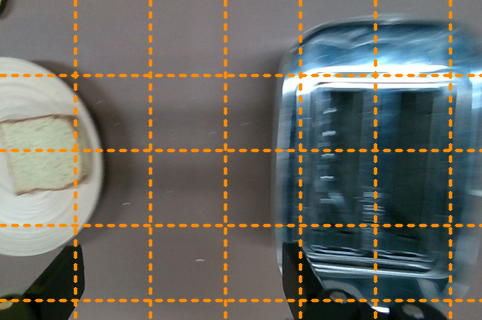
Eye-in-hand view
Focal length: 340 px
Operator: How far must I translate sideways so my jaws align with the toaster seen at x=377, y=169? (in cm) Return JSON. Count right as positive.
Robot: {"right_cm": 15.4}
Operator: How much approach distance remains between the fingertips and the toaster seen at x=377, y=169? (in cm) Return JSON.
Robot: {"estimate_cm": 11.3}
